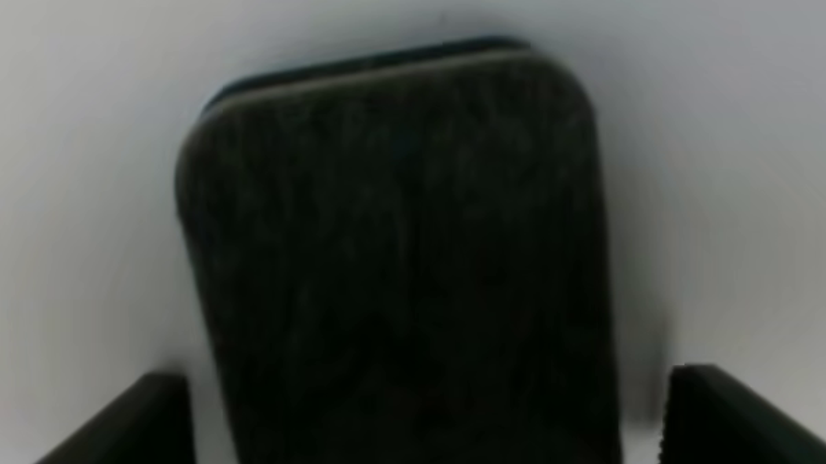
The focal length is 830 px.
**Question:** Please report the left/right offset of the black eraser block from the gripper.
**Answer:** 0.4 centimeters left

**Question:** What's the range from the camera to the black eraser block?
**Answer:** 10.5 centimeters

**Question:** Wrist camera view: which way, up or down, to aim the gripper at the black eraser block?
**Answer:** up

